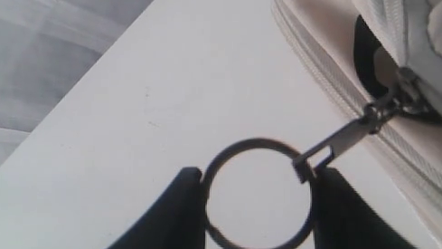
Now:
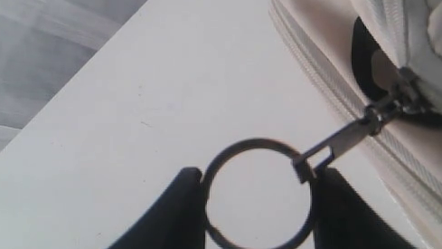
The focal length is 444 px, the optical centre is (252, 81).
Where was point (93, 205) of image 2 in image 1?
[101, 207]
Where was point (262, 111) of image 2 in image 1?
[267, 110]
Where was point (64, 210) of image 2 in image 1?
[73, 212]
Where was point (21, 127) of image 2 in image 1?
[30, 131]
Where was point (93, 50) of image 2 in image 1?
[99, 53]
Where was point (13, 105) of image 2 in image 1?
[22, 109]
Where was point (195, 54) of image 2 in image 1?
[200, 55]
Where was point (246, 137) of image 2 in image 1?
[246, 136]
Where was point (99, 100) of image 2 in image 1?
[106, 102]
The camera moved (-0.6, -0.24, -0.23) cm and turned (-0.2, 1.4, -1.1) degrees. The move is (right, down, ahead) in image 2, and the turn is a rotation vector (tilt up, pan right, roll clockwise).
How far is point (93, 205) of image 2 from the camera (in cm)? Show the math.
Same point in image 1: (101, 207)
Lens distortion: small
Without the rotation = (101, 207) rotated by (0.2, -1.4, 1.1) degrees = (87, 203)
Disparity in x = 87 - 93 = -6 px, too small to triangulate
Depth: about 50.2 cm
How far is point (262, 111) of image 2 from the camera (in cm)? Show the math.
Same point in image 1: (267, 110)
Lens distortion: small
Without the rotation = (267, 110) rotated by (0.2, -1.4, 1.1) degrees = (256, 109)
Disparity in x = 256 - 262 = -6 px, too small to triangulate
Depth: about 40.6 cm
